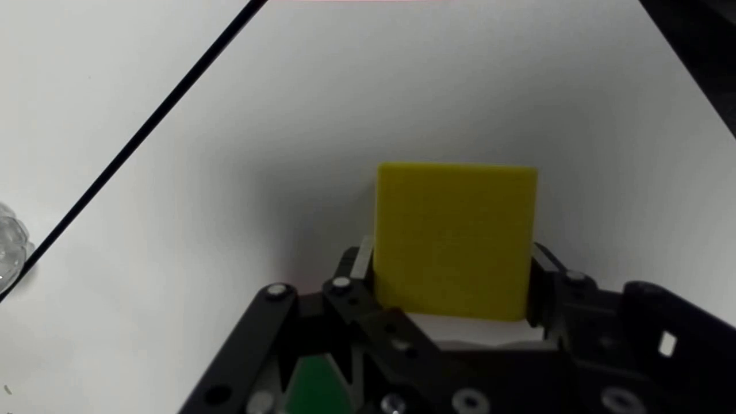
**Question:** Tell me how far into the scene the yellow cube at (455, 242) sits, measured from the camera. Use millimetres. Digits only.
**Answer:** 136

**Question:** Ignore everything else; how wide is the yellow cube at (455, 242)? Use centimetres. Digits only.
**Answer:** 5.4

